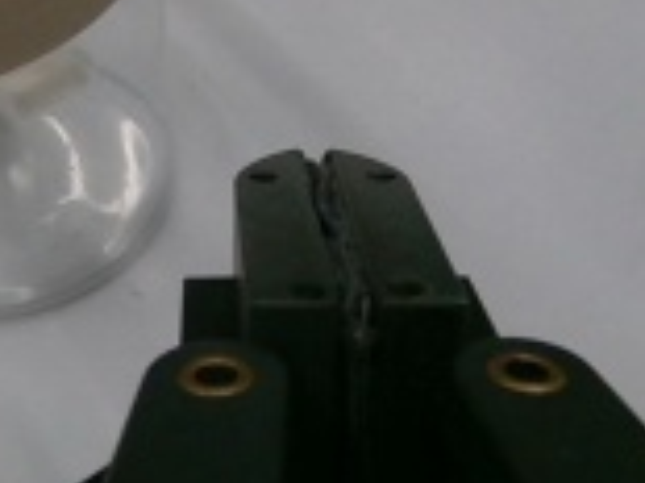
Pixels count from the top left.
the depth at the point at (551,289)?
20.5 cm
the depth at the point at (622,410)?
6.9 cm
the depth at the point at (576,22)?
24.6 cm
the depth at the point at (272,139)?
21.8 cm
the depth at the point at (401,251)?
8.6 cm
